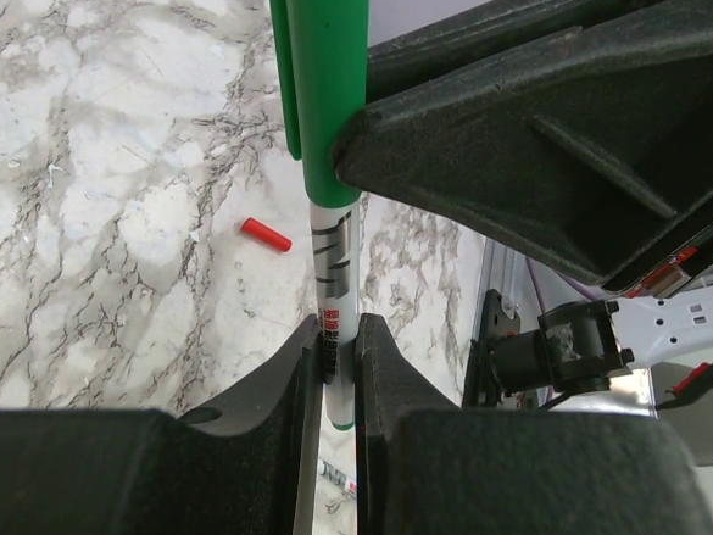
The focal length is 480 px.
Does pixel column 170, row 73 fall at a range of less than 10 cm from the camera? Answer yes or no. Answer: no
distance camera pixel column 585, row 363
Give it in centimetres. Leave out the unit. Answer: 44.4
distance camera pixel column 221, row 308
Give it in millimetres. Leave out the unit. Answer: 327
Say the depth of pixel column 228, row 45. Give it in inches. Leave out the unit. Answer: 16.5
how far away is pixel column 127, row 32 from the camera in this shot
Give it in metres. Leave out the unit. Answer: 0.347
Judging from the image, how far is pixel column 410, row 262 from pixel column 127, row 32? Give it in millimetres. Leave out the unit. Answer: 321
